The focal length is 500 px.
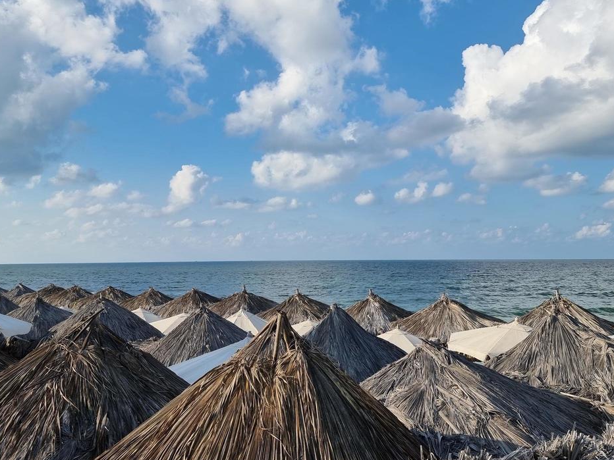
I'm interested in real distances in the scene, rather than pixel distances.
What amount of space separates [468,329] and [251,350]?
13.7 metres

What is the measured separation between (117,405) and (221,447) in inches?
80.3

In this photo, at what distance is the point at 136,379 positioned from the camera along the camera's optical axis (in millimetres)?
5209

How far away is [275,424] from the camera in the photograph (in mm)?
3228

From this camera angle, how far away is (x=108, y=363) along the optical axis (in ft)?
16.5

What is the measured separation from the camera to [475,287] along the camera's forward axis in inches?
2553

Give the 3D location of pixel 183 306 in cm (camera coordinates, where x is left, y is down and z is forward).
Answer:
(536, 331, 2158)

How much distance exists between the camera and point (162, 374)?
222 inches

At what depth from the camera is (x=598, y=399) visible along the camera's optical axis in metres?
8.49

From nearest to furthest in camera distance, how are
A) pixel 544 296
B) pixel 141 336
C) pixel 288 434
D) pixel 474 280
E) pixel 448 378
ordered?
pixel 288 434, pixel 448 378, pixel 141 336, pixel 544 296, pixel 474 280

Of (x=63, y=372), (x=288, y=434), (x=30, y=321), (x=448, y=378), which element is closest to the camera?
(x=288, y=434)

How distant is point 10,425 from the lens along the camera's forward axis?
440 cm

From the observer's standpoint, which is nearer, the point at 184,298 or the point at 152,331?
the point at 152,331

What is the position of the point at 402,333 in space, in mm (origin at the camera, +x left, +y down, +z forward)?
(-2553, 2758, 13523)

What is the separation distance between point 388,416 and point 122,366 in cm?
286

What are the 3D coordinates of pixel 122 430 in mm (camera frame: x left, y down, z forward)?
(1715, 1859, 4703)

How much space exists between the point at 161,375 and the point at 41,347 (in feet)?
4.16

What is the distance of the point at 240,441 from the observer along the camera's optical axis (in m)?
3.23

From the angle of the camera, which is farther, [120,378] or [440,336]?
[440,336]

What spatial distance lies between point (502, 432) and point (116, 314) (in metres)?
13.2

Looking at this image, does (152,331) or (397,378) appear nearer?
(397,378)

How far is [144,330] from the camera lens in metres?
16.3

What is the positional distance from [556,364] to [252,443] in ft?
28.2
